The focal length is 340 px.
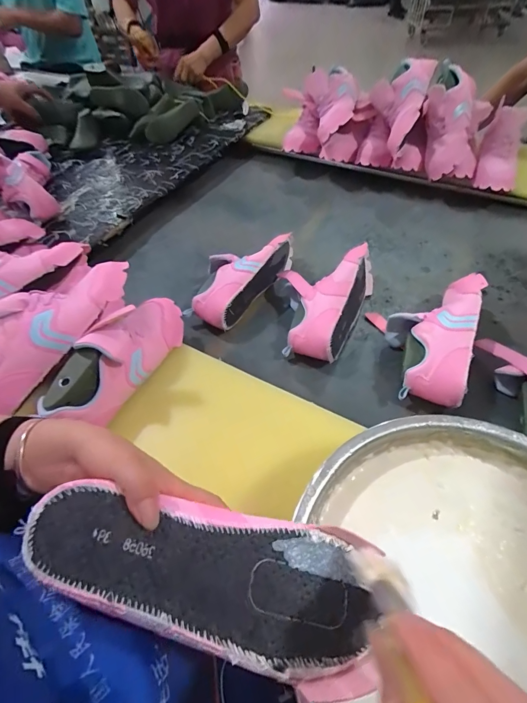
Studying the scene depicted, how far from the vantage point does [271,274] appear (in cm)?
69.6

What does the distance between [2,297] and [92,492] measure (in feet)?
1.172

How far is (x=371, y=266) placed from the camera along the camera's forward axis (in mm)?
722

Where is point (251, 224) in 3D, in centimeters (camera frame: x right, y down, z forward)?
(-3.0, -31.7, 85.6)

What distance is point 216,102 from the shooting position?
1.073 meters

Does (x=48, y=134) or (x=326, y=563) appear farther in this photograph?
(x=48, y=134)

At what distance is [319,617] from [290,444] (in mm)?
242

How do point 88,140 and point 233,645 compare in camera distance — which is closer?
point 233,645

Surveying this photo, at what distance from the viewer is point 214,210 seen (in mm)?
883

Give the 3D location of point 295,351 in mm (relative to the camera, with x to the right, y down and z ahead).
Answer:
(57, 0, 603)

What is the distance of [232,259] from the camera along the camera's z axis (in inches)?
26.79

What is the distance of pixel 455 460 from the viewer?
1.296 ft

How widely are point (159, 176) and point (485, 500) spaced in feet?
3.207

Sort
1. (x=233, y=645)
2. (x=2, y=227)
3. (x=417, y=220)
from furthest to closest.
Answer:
(x=417, y=220), (x=2, y=227), (x=233, y=645)

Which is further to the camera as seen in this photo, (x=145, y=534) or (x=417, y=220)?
(x=417, y=220)

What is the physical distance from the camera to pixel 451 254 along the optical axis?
762 mm

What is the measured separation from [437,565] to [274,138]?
1.126m

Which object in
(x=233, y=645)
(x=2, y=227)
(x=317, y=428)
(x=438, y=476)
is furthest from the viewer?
(x=2, y=227)

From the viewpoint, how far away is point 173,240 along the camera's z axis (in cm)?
80.9

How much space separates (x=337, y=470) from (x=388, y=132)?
0.891 metres

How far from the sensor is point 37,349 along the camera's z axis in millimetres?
440

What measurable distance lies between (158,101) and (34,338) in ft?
3.045

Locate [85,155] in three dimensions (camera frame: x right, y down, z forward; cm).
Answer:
(-52.3, -57.5, 100.8)
